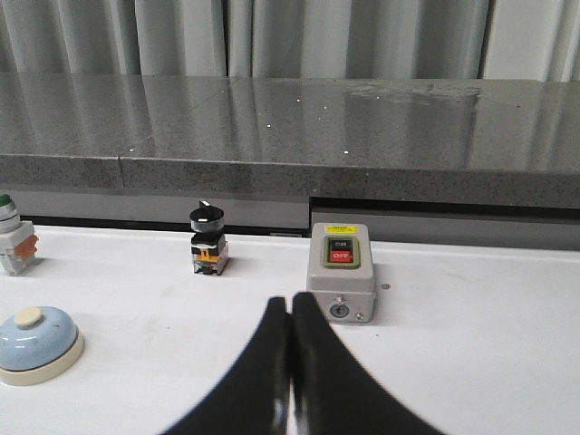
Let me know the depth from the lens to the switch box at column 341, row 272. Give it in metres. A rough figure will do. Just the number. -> 0.38
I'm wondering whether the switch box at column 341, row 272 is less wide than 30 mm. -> No
